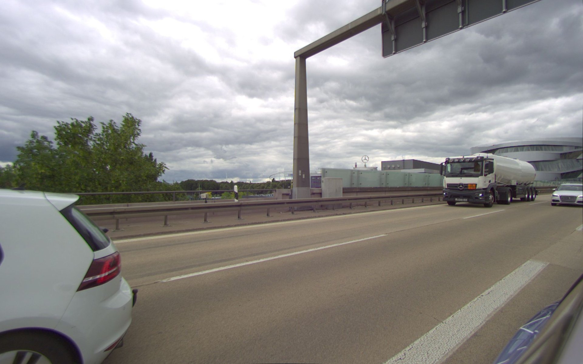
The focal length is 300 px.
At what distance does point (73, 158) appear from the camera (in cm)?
1137

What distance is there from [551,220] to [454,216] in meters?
3.16

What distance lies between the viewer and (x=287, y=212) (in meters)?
12.7

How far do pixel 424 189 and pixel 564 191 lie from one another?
316 inches

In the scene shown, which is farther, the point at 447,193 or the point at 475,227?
the point at 447,193

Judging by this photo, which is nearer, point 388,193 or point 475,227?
point 475,227

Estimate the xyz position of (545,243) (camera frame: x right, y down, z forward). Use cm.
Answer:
(615, 148, 719)

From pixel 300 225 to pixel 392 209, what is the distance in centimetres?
709

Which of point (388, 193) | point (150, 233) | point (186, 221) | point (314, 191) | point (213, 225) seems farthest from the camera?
point (388, 193)

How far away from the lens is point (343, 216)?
12.3 metres

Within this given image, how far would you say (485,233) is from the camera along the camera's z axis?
28.3 feet

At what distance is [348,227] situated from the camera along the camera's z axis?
9.41 m

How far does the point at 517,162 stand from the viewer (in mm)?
21895

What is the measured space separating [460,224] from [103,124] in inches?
527

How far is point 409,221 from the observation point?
425 inches

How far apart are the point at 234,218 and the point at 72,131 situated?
21.7ft

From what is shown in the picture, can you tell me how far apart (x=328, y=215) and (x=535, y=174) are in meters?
22.7

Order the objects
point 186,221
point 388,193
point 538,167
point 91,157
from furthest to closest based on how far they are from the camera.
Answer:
point 538,167
point 388,193
point 91,157
point 186,221

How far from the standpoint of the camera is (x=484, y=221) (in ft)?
36.0

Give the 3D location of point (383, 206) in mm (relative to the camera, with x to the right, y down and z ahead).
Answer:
(5082, 1446, 15993)

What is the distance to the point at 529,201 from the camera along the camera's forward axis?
21.5m

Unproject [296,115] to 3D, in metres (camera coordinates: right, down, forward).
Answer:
(0.42, -2.86, 14.22)

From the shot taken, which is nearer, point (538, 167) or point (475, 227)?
point (475, 227)
